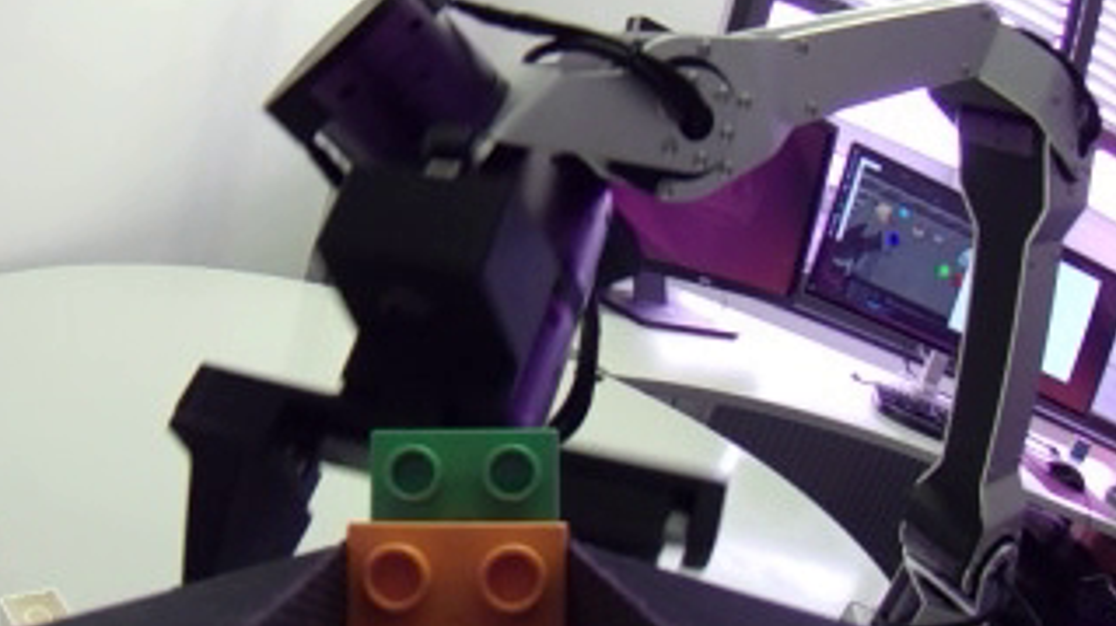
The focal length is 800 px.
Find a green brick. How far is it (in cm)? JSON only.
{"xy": [453, 477], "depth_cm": 12.4}
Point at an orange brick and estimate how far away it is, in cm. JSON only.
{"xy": [453, 582], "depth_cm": 10.8}
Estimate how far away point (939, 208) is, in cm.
153.0
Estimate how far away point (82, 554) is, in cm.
40.8
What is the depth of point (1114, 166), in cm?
180.4
